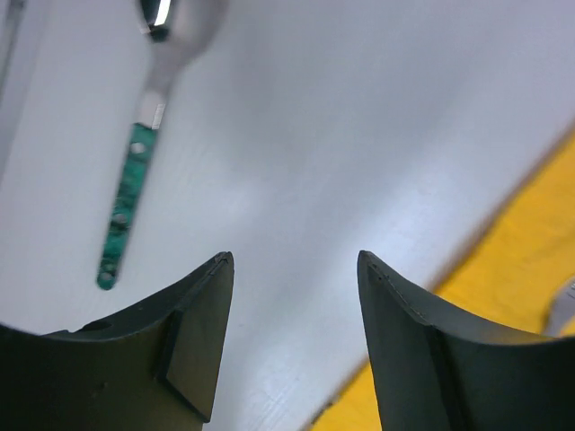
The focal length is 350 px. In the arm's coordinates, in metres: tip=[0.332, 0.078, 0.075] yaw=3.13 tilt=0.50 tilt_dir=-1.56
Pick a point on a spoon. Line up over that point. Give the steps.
Spoon: pixel (181, 27)
Spot straight below the gripper: (297, 210)
Error right in the image ≈ -0.056 m
Error up in the image ≈ 0.097 m
Image right, in the arm's axes = (cos(yaw), sin(yaw)) = (cos(3.13), sin(3.13)) = (-1.000, 0.012)
Image up, in the arm's axes = (-sin(yaw), cos(yaw)) = (-0.012, -1.000)
Move = error right · image right + error up · image up = -0.056 · (-1.000, 0.012) + 0.097 · (-0.012, -1.000) = (0.055, -0.098) m
Target = tip + move = (0.332, 0.078) + (0.055, -0.098) = (0.387, -0.020) m
Length of the move = √(0.055² + (-0.098)²) = 0.112 m
Lined up already (within 0.02 m)? 0.112 ≥ 0.02, so no
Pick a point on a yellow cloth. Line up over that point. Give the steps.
Yellow cloth: pixel (508, 282)
Spot straight below the gripper: (297, 210)
Error right in the image ≈ 0.134 m
Error up in the image ≈ -0.048 m
Image right, in the arm's axes = (cos(yaw), sin(yaw)) = (cos(3.13), sin(3.13)) = (-1.000, 0.012)
Image up, in the arm's axes = (-sin(yaw), cos(yaw)) = (-0.012, -1.000)
Move = error right · image right + error up · image up = 0.134 · (-1.000, 0.012) + (-0.048) · (-0.012, -1.000) = (-0.133, 0.050) m
Target = tip + move = (0.332, 0.078) + (-0.133, 0.050) = (0.199, 0.128) m
Length of the move = √((-0.133)² + 0.050²) = 0.142 m
Lined up already (within 0.02 m)? 0.142 ≥ 0.02, so no
